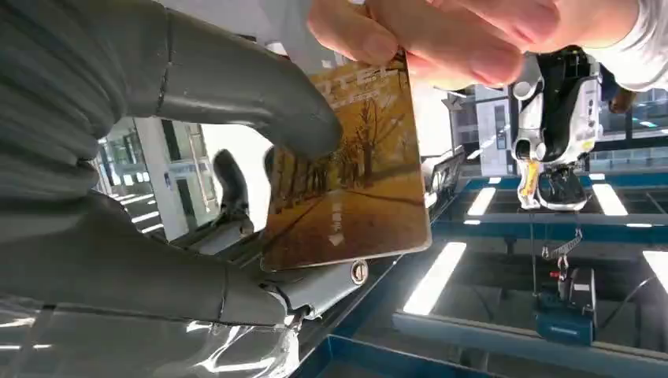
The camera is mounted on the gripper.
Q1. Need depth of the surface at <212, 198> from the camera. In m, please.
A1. About 3.239 m

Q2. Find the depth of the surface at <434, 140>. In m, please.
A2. About 7.289 m

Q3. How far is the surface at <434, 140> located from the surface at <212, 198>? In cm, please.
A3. About 535.4 cm

